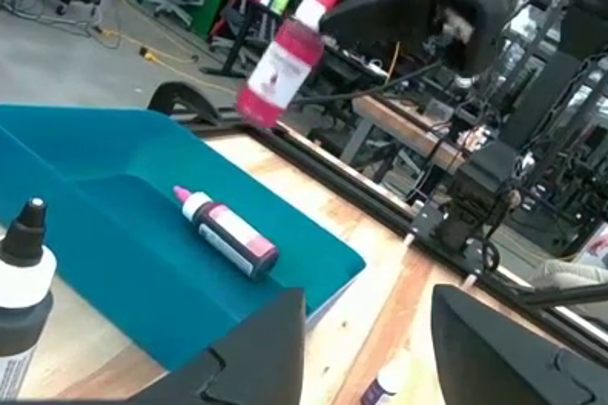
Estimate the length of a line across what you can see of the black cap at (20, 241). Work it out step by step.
True size ≈ 2.3 cm
Endpoints: (18, 266), (25, 205)
Size in the image = √((25 − 18)² + (266 − 205)²) = 61 px
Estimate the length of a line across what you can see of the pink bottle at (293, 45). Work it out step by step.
True size ≈ 3.5 cm
Endpoints: (276, 34), (317, 61)
Size in the image = √((317 − 276)² + (61 − 34)²) = 49 px
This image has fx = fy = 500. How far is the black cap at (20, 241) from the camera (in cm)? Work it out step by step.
Distance from the camera = focal length × true size ÷ size in the image = 500 × 2.3 ÷ 61 = 18.9 cm
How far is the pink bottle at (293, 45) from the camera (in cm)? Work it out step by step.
Distance from the camera = focal length × true size ÷ size in the image = 500 × 3.5 ÷ 49 = 35.7 cm
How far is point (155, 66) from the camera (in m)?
3.698
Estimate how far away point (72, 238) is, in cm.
30.7
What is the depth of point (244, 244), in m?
0.428
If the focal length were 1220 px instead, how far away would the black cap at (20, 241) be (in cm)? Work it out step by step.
Distance from the camera = focal length × true size ÷ size in the image = 1220 × 2.3 ÷ 61 = 46.0 cm
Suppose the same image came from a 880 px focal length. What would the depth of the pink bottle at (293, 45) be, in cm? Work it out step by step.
Distance from the camera = focal length × true size ÷ size in the image = 880 × 3.5 ÷ 49 = 62.9 cm
